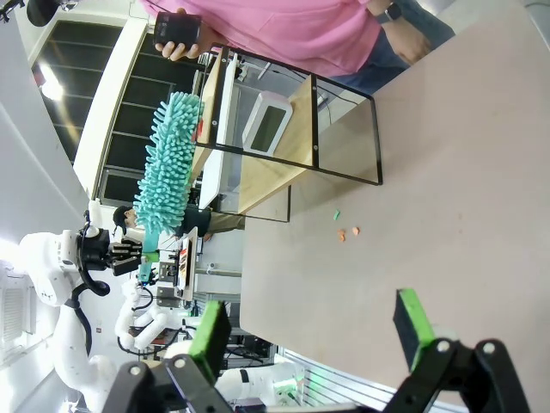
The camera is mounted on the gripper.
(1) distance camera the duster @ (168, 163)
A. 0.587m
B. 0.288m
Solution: A.
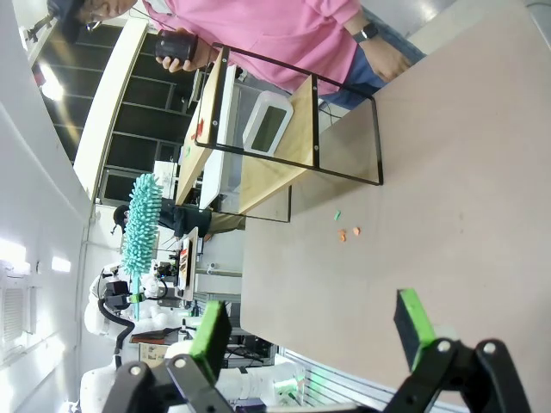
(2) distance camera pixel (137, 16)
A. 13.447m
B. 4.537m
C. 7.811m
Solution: B.
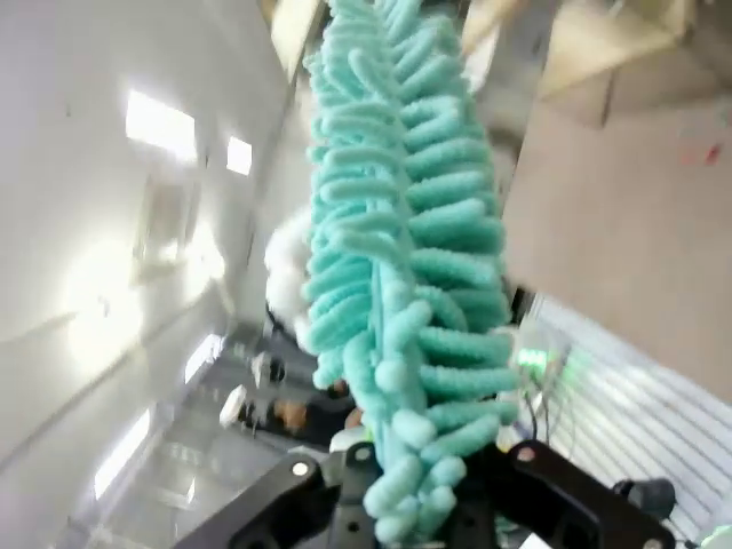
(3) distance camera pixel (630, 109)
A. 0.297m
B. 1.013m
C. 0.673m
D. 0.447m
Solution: C.
